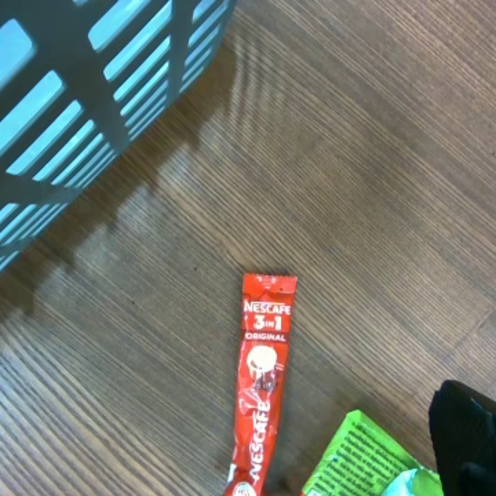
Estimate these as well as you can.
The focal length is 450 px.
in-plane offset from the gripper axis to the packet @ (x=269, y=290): 3.7 centimeters to the right, 7.7 centimeters down.
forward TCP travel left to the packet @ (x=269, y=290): 17.4 centimeters.
